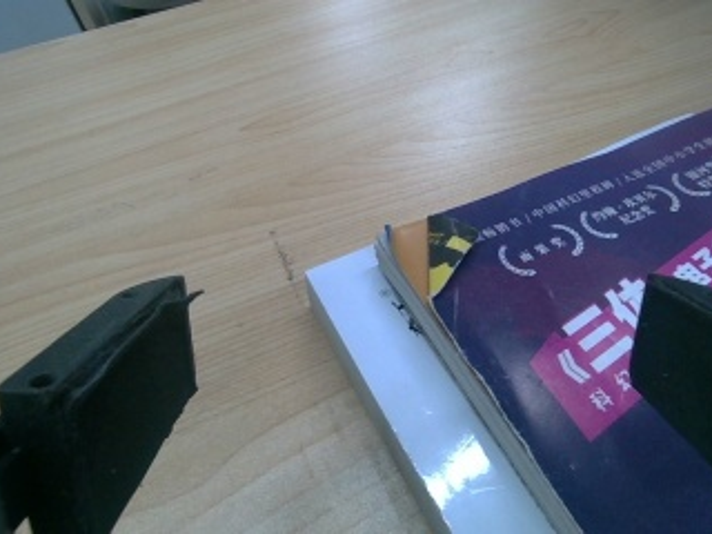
Give me the range from the camera to the point at <110, 179>. Measure in millimeters. Number only.
239
What is the Euclidean distance between the point at <617, 377> and the point at <47, 466>, in millimeters? Number only.
126
Of the two, the point at <693, 61> and the point at <250, 417>, which one is farther back?
point at <693, 61>
How much distance lies between the point at <693, 61> and the point at <633, 145>, point to point, in millimeters? Number only.
130
Where along the depth axis is the point at <617, 377>, counting from the camera, in millimeters? Number only.
126
Work out how far the point at <132, 319> is from the point at <250, 417>. Measure in millimeters. Number only.
88
